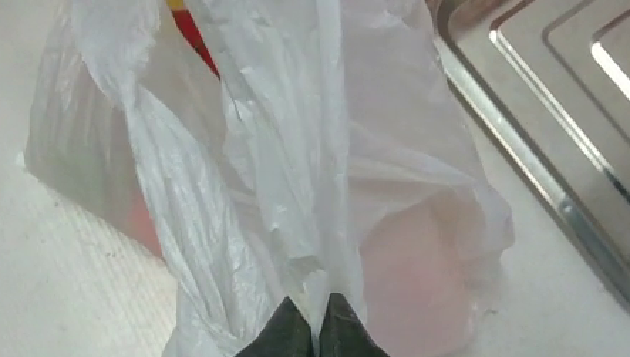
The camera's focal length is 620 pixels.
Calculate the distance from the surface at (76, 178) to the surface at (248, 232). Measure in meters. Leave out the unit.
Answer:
0.255
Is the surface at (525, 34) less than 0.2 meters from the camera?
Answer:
no
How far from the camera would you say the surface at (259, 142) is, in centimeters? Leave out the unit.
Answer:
15.1
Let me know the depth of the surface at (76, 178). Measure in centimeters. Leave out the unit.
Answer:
38.1
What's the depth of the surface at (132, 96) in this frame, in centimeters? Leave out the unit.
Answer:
17.1
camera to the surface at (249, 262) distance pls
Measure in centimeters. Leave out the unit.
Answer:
15.7
